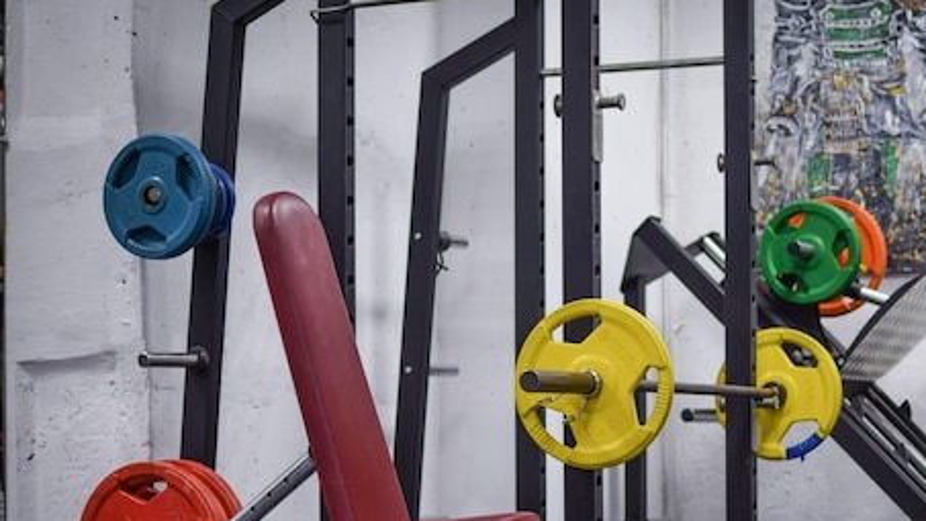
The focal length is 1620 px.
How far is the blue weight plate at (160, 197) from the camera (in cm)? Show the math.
Edge pixels: (102, 197), (235, 197)
Actual size ~ 31.0 cm
Size in the image = 235 - 102 = 133 px
Distance from the camera = focal length * actual size / size in the image = 1620 * 31.0 / 133 = 377.6 cm
